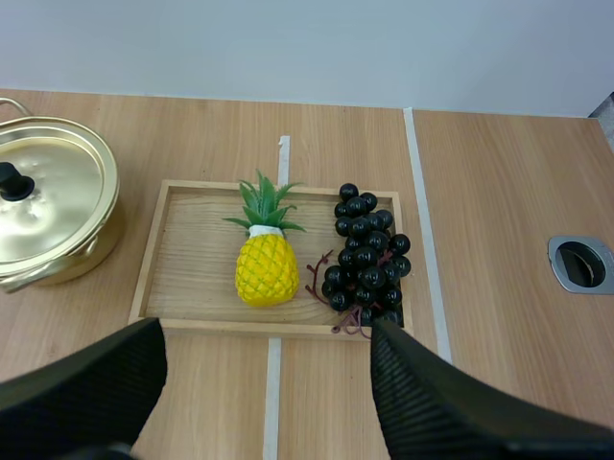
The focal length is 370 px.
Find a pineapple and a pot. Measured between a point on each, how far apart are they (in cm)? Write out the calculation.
Pineapple: at (267, 268), depth ≈ 32.0 cm
Pot: at (60, 210), depth ≈ 32.6 cm
Offset across the image ≈ 19.1 cm
Depth offset = 32.6 - 32.0 = 0.6 cm
Distance = sqrt(offset across the image^2 + depth offset^2) = sqrt(19.1^2 + 0.6^2) = 19.1 cm
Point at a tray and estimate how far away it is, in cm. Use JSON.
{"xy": [186, 289], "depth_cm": 36.7}
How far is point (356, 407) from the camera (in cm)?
33.5
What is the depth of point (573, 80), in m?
0.466
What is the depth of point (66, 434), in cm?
7.2
